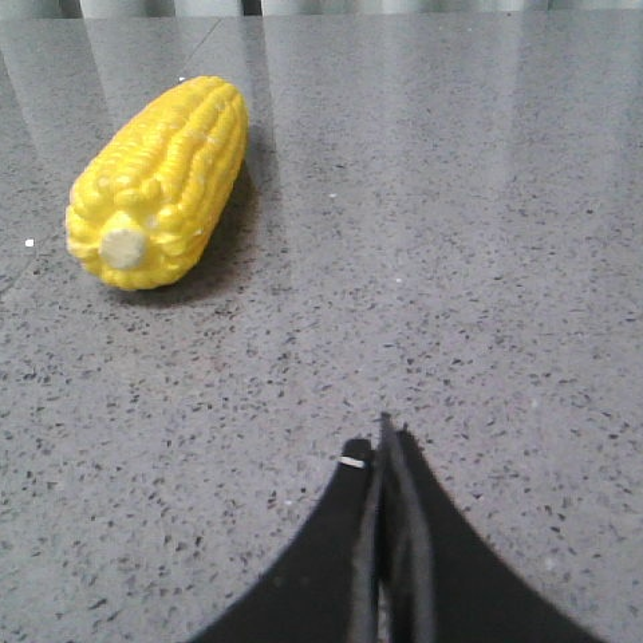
Query: how much to move the arm left or right and up or down so it lines up with the corn at pixel 148,201
[centimetres] Just the number. Count right and up as positive.
Result: (-7.7, 2.6)
Query: If I'm looking through this camera, how far away is the corn at pixel 148,201? [centimetres] Just the number.
Result: 21.8
